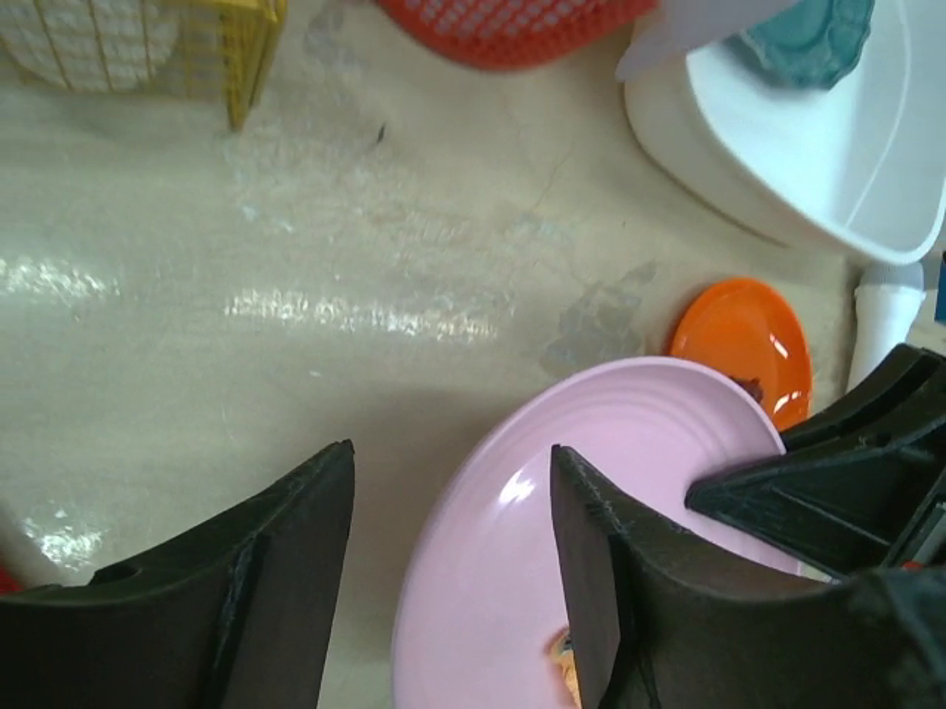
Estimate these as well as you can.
Is the claim 'the pink plate at <658, 421> is not on the right side of the photo' correct?
no
After a horizontal flip (left swapped with right), which half of the image would the part of the pink plate at <658, 421> be in, right or left?
left
With the camera turning leftward, would whatever is at the centre of the current view leave the shot later or earlier than the orange plate at <741, 328>?
later
